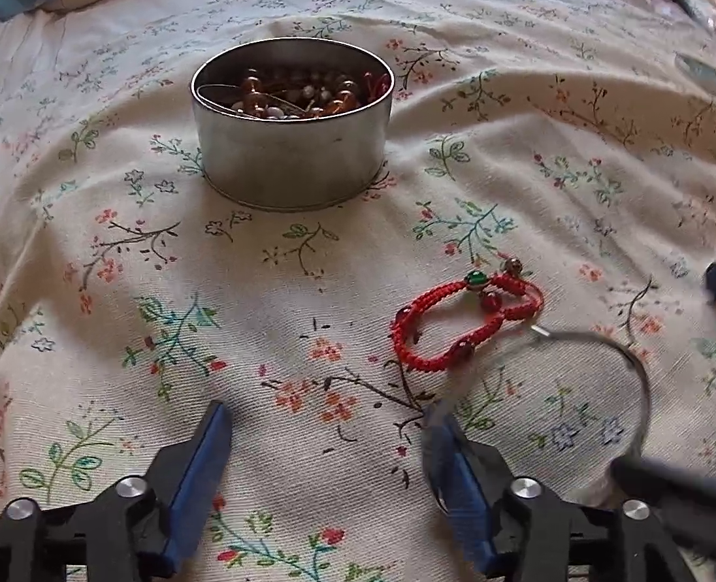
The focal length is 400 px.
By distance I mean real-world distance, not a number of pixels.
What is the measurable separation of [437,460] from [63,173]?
0.241 meters

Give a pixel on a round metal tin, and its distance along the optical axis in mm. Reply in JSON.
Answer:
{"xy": [291, 157], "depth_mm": 158}

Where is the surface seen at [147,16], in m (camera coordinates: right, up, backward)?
(-0.278, 0.387, -0.405)

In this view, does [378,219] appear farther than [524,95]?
No

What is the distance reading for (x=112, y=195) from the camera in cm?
16.5

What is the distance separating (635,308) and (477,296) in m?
0.069

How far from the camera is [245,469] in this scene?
0.358 ft

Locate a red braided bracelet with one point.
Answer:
[465, 323]

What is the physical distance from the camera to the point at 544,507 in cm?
6.9

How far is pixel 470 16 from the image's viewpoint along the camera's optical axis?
0.292 meters

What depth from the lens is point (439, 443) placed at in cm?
10.4

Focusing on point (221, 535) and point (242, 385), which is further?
point (242, 385)

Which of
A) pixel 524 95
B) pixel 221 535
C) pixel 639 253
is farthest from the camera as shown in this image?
pixel 524 95

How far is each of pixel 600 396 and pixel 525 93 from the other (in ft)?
0.583

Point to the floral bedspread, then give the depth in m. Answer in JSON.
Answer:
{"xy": [261, 377], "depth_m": 0.126}

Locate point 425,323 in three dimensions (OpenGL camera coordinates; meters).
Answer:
(0.024, -0.011, -0.142)

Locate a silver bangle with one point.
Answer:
(624, 365)

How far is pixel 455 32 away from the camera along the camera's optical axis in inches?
9.42

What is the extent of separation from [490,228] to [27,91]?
1.578 ft

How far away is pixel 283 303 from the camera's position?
14.5 centimetres

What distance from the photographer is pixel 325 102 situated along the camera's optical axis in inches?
8.12
